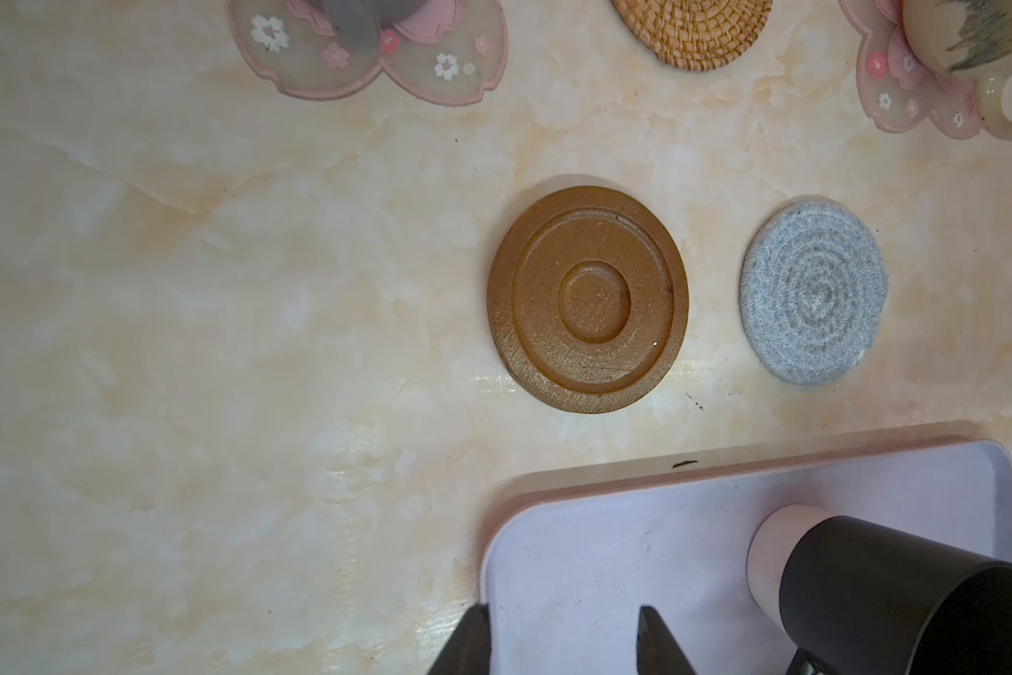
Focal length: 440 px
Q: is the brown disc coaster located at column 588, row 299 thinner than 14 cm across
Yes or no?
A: yes
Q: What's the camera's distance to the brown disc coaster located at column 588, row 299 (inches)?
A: Around 9.1 in.
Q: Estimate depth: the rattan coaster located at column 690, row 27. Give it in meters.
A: 0.239 m.
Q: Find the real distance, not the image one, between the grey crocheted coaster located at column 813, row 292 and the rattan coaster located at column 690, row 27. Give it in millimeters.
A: About 157 mm.
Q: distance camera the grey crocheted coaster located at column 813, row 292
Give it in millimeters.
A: Somewhere near 268 mm.
